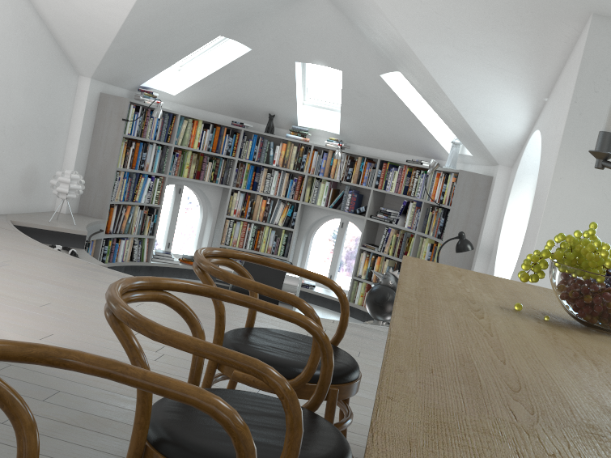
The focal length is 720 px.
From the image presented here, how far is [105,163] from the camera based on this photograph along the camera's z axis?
26.1ft

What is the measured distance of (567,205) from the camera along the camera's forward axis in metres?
4.82

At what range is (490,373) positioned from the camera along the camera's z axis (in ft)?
3.81

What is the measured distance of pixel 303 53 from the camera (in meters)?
8.33

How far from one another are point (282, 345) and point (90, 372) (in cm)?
123

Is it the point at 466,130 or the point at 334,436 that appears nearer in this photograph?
the point at 334,436

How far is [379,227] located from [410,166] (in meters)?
0.90

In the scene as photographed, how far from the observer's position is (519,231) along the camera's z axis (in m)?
6.77

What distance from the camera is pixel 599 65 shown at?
4742 millimetres

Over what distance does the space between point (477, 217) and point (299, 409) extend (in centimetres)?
635

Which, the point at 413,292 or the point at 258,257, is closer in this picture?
the point at 413,292

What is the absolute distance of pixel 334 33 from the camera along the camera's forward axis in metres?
7.89

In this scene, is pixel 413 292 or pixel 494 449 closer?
pixel 494 449

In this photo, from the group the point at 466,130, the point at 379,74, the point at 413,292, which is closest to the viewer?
the point at 413,292

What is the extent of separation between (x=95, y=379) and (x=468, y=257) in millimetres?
5101

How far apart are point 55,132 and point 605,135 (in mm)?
6970

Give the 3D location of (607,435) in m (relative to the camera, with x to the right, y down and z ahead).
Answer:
(0.40, 0.28, 0.95)

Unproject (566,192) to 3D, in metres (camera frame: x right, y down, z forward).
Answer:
(1.77, -0.24, 4.82)

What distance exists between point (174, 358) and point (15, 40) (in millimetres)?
4144

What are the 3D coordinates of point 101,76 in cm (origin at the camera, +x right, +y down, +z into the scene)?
(-218, -163, 771)

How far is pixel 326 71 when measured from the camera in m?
22.4

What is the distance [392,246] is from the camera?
8760mm

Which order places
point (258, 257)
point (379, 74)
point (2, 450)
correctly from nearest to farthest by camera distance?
point (2, 450) < point (258, 257) < point (379, 74)
